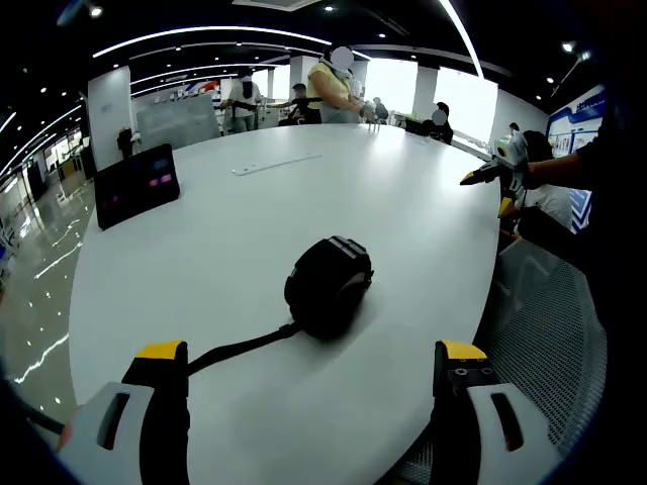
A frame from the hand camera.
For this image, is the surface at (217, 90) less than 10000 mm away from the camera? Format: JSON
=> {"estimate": true}
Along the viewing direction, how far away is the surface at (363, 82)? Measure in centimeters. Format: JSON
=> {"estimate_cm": 463.4}
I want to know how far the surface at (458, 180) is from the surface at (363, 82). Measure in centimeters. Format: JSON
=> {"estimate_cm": 595.9}
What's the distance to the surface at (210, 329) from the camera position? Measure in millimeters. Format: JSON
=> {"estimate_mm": 200}
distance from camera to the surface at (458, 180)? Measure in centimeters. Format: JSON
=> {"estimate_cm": 68.5}
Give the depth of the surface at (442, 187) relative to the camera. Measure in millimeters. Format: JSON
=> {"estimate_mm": 591}
